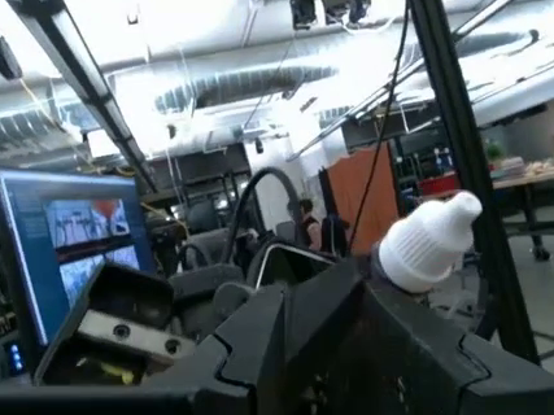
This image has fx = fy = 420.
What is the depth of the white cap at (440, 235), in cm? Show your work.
Real span ≈ 2.7 cm
Edges: (385, 274), (480, 208)
Apparent span = √((480 − 385)² + (274 − 208)²) = 116 px
Distance from the camera = focal length × real span / apparent span = 420 × 2.7 / 116 = 9.8 cm
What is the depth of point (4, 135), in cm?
391.9
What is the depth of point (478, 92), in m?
4.842
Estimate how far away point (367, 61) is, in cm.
424.1
